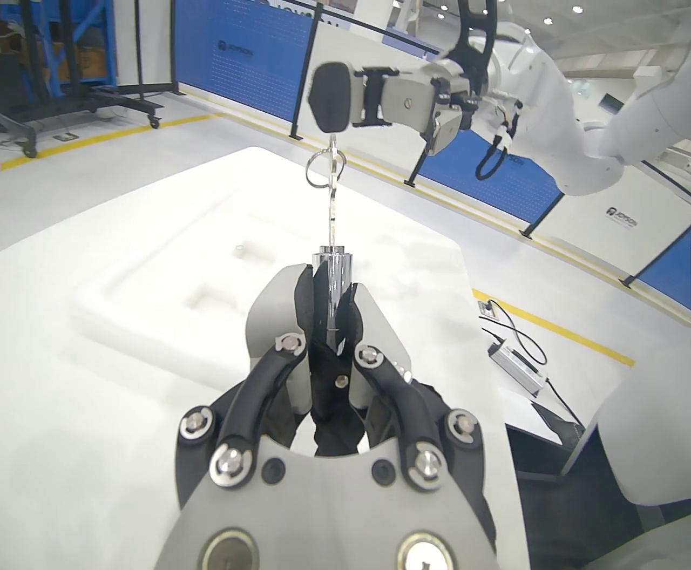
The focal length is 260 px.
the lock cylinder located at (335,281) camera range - 11.6cm.
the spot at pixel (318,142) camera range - 295.7cm.
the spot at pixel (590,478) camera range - 48.5cm.
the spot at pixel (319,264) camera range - 11.9cm.
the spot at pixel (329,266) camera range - 11.8cm.
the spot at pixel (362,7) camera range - 227.8cm.
